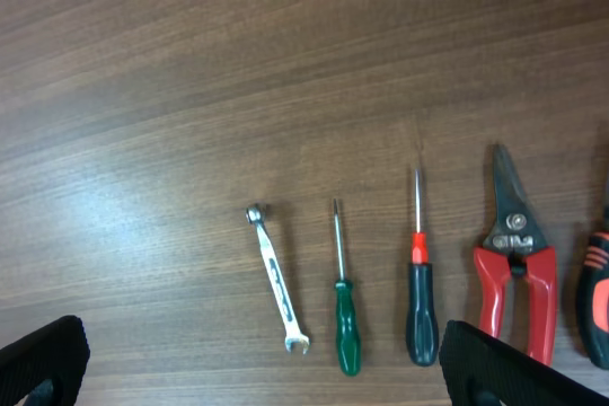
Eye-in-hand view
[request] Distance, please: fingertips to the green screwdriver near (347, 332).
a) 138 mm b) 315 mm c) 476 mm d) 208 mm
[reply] d) 208 mm
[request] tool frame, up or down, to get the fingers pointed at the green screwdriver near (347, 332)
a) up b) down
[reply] b) down
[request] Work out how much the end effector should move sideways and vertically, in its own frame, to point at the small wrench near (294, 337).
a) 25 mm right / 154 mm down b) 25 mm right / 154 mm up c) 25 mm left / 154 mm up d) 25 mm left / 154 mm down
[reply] a) 25 mm right / 154 mm down
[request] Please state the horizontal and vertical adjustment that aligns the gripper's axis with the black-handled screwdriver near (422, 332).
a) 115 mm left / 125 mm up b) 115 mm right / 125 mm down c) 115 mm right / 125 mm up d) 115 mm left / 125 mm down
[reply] b) 115 mm right / 125 mm down
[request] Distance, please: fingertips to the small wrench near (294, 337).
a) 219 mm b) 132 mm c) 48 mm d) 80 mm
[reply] a) 219 mm
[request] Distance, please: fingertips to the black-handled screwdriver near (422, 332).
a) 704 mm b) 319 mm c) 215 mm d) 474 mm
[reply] c) 215 mm
